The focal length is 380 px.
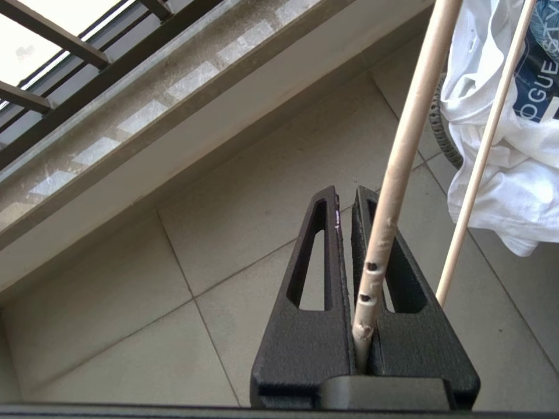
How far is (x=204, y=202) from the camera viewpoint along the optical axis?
94.1 centimetres

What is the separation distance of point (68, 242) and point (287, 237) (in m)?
0.544

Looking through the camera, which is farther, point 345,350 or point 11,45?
point 11,45

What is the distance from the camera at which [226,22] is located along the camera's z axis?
0.635 meters

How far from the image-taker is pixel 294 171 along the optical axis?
0.866m

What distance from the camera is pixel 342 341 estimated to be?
0.226 ft

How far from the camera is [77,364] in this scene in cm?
104.6

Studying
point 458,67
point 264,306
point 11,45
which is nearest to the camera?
point 458,67

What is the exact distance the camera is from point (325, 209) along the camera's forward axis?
125mm

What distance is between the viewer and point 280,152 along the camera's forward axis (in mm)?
879

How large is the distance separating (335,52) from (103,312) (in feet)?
2.802

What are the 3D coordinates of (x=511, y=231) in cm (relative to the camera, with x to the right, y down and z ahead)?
(26.5, 2.5, 41.3)

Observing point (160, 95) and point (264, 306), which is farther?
point (264, 306)

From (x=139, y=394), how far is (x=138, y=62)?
30.83 inches

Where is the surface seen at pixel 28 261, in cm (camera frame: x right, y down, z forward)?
(-60.2, 12.6, 96.3)

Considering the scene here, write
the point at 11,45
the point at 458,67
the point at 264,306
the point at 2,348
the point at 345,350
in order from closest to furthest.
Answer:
1. the point at 345,350
2. the point at 458,67
3. the point at 11,45
4. the point at 264,306
5. the point at 2,348

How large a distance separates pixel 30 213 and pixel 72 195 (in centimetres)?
8.2

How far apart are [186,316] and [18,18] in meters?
0.671

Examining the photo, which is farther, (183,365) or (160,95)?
(183,365)

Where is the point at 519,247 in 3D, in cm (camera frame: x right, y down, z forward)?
(27.8, 4.4, 41.8)

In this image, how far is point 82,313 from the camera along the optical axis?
41.26 inches

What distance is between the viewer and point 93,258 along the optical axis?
1044mm

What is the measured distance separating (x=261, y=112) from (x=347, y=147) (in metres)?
0.201
